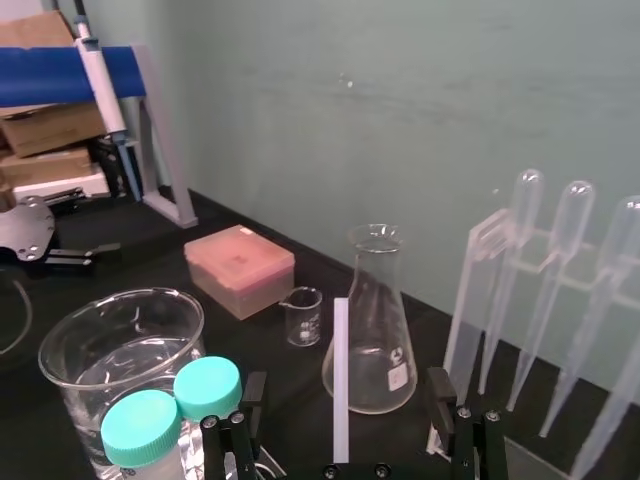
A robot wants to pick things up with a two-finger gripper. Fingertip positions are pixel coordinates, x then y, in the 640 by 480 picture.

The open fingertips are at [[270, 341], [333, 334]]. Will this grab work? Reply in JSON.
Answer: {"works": false, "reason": "slips"}

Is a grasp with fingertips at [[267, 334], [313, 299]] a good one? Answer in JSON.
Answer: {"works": true}

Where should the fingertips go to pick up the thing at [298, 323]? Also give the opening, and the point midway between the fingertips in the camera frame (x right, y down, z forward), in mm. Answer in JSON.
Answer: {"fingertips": [[271, 323], [332, 320]], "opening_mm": 62, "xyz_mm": [-23, 78, 408]}

